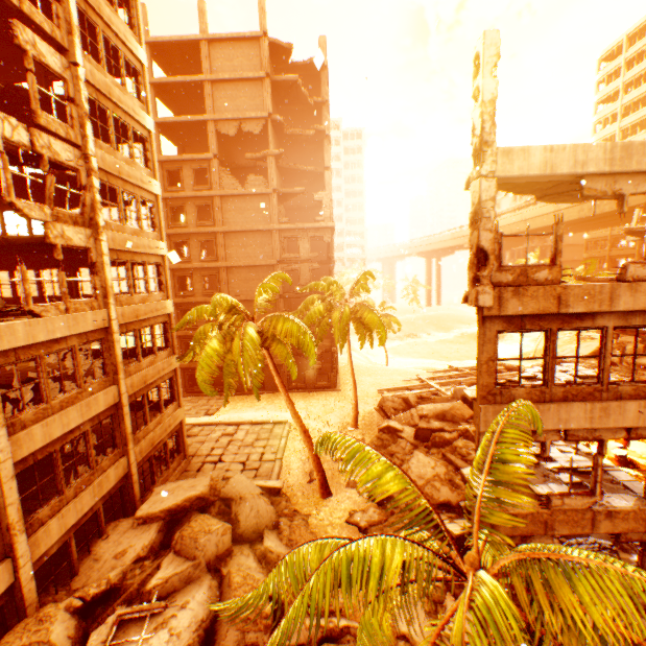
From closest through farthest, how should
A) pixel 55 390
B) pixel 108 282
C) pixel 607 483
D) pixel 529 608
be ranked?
pixel 529 608 → pixel 607 483 → pixel 55 390 → pixel 108 282

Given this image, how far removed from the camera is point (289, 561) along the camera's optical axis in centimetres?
481

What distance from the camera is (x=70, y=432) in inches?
433

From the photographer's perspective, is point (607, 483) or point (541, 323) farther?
point (607, 483)

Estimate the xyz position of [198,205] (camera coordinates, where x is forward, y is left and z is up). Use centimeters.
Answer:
(3018, 1113, 1057)

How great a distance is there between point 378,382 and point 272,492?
2040 cm

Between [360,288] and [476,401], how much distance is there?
52.0 feet

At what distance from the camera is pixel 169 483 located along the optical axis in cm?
1436

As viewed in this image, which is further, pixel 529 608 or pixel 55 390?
pixel 55 390

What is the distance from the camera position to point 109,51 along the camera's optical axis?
1569cm

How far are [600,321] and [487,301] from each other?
9.73 feet

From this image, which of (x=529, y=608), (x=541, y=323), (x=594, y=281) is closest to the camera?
(x=529, y=608)

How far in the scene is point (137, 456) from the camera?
14365 millimetres

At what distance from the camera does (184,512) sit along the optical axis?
12479 mm

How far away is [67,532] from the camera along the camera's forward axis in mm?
10695

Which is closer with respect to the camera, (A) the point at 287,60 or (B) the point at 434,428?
(B) the point at 434,428

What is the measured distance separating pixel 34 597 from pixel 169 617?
4013 mm

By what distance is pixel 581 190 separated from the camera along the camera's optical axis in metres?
7.80

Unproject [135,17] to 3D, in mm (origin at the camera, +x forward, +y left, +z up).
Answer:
(15890, 8808, 14344)

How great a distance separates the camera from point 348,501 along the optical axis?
15.3 metres

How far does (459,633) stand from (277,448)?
1885 cm

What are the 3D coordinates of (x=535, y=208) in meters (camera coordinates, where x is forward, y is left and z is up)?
(43.68, -27.99, 15.07)

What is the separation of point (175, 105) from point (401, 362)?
4149 centimetres
